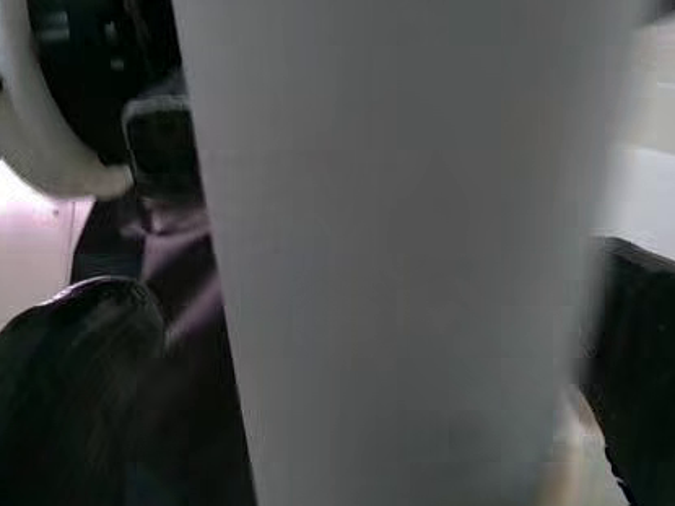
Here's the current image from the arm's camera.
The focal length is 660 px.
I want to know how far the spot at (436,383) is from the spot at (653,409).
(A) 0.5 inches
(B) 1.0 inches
B
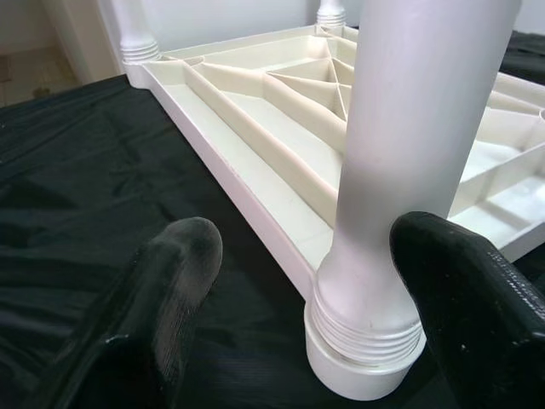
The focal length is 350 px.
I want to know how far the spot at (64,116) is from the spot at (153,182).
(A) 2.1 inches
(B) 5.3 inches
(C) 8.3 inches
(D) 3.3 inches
C
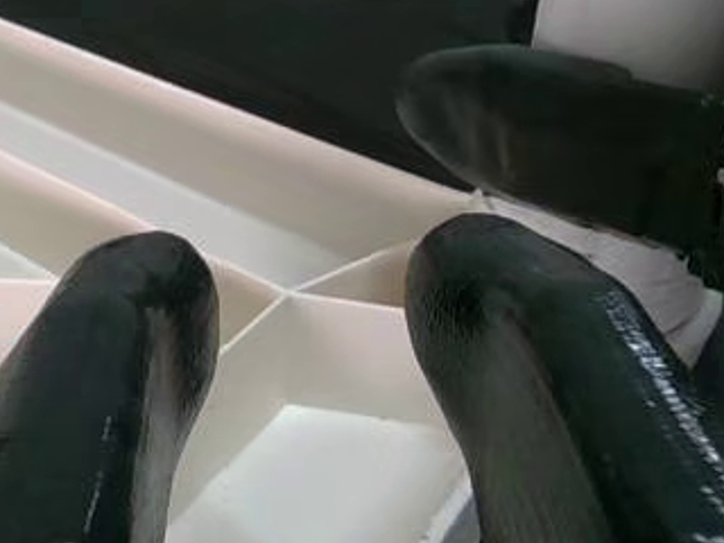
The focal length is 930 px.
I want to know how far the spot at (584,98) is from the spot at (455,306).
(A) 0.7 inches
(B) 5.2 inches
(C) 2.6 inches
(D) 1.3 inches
C
